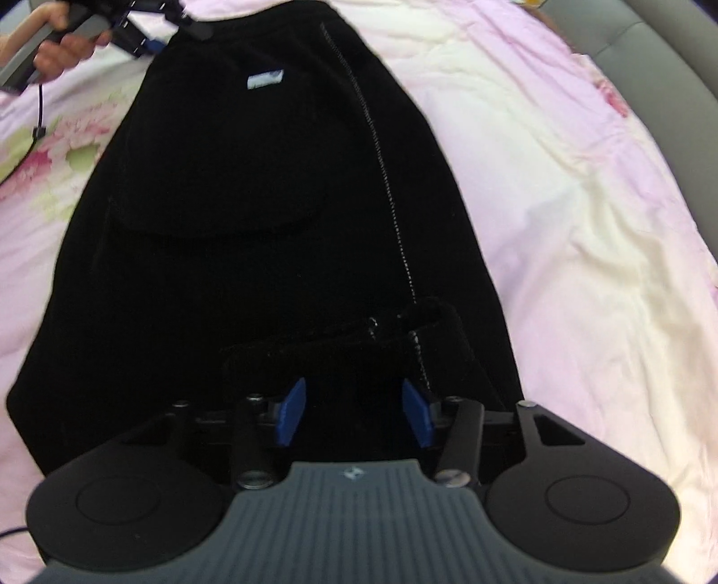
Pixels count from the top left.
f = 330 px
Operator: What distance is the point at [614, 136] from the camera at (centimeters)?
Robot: About 36.5 cm
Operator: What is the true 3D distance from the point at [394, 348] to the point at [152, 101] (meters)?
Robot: About 0.259 m
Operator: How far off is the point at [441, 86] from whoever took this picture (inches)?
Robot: About 12.4 in
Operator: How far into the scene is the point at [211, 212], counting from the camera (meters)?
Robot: About 0.182 m
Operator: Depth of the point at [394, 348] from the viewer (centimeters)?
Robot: About 13.8 cm
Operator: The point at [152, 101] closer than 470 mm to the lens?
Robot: Yes
